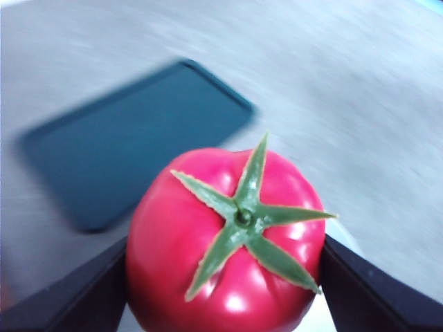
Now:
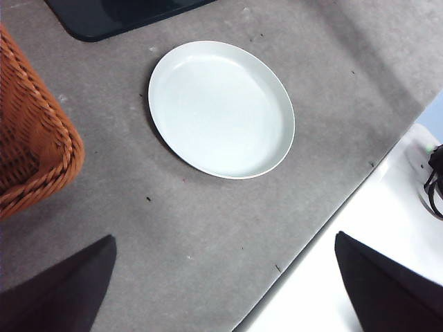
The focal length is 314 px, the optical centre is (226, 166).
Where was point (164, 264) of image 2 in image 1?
out of view
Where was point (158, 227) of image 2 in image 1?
out of view
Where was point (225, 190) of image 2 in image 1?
out of view
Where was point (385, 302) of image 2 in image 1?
on the gripper
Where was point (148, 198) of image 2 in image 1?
out of view
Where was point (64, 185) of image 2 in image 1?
out of view
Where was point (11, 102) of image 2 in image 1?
out of view
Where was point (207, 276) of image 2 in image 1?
out of view
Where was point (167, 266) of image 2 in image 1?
out of view
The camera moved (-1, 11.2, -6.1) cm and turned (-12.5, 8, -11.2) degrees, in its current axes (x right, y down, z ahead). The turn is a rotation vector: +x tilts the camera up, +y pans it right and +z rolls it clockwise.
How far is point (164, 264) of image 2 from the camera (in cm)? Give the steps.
Same point in image 1: out of view, so can't triangulate
Depth ~ 30.7 cm
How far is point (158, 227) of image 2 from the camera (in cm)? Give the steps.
Same point in image 1: out of view, so can't triangulate
Depth ~ 31.7 cm
